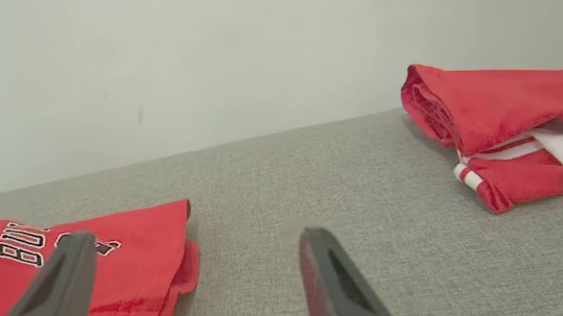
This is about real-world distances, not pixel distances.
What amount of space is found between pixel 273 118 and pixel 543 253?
0.42m

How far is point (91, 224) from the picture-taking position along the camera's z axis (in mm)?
306

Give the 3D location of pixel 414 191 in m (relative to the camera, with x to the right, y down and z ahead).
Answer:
(0.081, 0.021, 0.332)

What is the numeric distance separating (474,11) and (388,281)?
45.5cm

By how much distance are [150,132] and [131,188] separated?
0.765 ft

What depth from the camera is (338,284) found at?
9.5cm

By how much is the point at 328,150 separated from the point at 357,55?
9.60 inches

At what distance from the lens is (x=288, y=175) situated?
38.3 cm

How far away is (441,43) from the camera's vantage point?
2.079 ft

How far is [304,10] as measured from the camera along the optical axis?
23.92 inches

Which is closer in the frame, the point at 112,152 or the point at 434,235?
the point at 434,235

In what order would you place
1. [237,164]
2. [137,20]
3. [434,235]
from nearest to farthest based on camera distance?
[434,235], [237,164], [137,20]

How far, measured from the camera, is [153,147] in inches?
25.49

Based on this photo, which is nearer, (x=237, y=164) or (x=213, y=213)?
(x=213, y=213)

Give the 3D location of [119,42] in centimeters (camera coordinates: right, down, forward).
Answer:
(-18.7, -13.4, 60.0)

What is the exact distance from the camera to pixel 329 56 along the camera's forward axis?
0.63 m

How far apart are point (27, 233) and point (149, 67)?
0.37 m

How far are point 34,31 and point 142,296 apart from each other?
1.530 ft

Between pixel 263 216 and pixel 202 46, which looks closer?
pixel 263 216

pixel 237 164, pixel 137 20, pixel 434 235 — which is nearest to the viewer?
pixel 434 235

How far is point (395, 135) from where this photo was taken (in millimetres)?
422

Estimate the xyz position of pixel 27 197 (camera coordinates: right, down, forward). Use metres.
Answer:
(-0.226, 0.033, 0.437)

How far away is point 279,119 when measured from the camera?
25.54 inches
